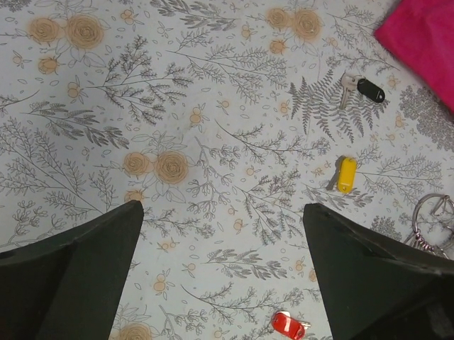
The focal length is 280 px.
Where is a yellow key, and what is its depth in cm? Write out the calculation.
Position in the image: (345, 180)
Endpoints: (343, 193), (350, 158)
Size in the image = sqrt((350 - 343)^2 + (193 - 158)^2) = 36 px
Real size: about 4.8 cm
Depth = focal length * real size / size in the image = 280 * 4.8 / 36 = 37.3 cm
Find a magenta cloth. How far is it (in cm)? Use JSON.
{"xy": [416, 33], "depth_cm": 38.4}
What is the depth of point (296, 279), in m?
0.36
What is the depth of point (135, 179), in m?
0.32
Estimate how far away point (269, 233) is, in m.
0.35
